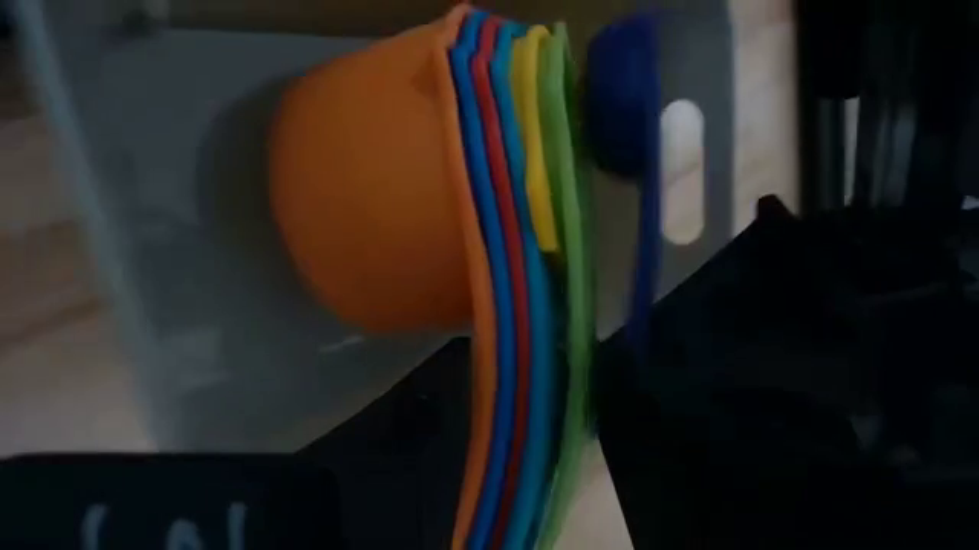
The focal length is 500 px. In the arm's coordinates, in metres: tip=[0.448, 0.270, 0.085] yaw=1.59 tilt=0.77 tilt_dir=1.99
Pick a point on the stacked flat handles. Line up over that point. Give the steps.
Stacked flat handles: pixel (528, 404)
Spot straight below the gripper: (538, 365)
Gap right in the picture ≈ -0.011 m
Gap up in the picture ≈ -0.005 m
Picture right, in the arm's axes = (cos(yaw), sin(yaw)) = (cos(1.59), sin(1.59)) = (-0.019, 1.000)
Picture up, in the arm's axes = (-sin(yaw), cos(yaw)) = (-1.000, -0.019)
Move = gap right × picture right + gap up × picture up = -0.011 × (-0.019, 1.000) + (-0.005) × (-1.000, -0.019) = (0.005, -0.011) m
Goal = tip + move = (0.448, 0.270) + (0.005, -0.011) = (0.453, 0.259) m
Distance to move = √(0.005² + (-0.011)²) = 0.012 m
Lined up already (within 0.02 m)? 0.012 < 0.02, so yes
